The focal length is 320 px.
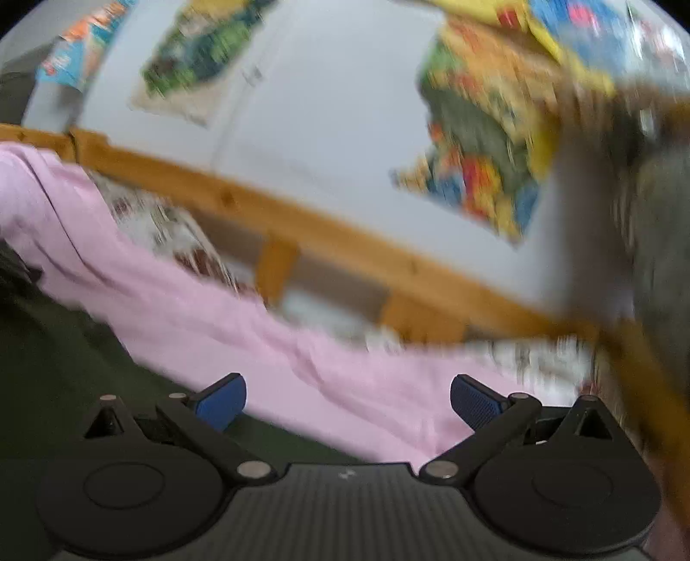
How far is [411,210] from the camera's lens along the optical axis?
0.472 meters

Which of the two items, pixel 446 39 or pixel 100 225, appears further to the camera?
pixel 446 39

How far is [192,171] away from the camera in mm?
435

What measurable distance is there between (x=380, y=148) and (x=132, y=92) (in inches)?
22.55

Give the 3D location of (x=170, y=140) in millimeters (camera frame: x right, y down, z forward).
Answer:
(-337, -304, 487)

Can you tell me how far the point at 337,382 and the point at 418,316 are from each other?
0.178 meters

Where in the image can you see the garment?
(65, 358)

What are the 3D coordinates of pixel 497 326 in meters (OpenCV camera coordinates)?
(0.213, 0.038, 0.413)

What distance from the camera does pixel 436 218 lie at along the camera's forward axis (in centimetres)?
47.0

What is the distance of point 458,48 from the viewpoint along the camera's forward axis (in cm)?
40.0

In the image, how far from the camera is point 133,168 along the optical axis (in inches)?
17.49

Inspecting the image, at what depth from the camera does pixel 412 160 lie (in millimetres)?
457

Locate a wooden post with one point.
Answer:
(647, 376)

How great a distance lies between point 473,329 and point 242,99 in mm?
543

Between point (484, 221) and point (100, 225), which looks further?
point (484, 221)

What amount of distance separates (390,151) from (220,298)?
13.16 inches

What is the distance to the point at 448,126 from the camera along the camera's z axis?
436mm

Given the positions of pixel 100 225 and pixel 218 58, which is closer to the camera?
pixel 100 225

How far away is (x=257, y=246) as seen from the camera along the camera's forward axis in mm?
461
